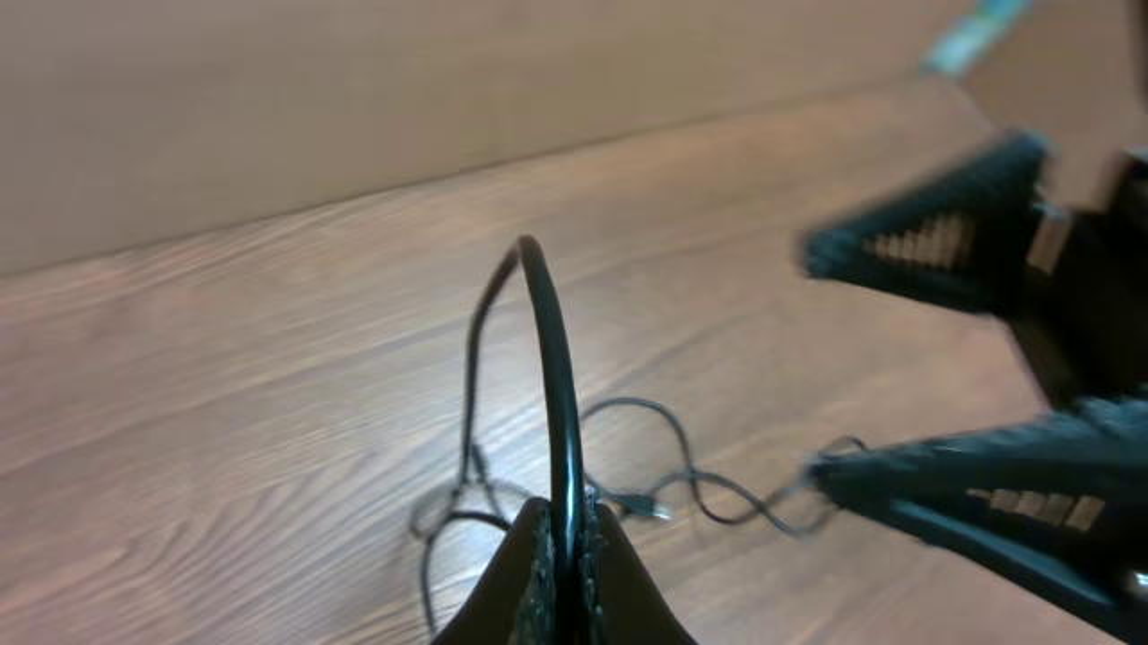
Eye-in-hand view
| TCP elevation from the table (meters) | 0.416 |
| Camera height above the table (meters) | 0.515 |
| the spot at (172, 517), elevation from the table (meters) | 0.000 |
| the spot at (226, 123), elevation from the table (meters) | 0.123 |
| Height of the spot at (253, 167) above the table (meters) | 0.070 |
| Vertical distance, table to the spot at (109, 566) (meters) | 0.000 |
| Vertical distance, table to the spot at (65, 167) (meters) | 0.107 |
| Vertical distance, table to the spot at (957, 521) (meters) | 0.395 |
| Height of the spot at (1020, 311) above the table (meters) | 0.370 |
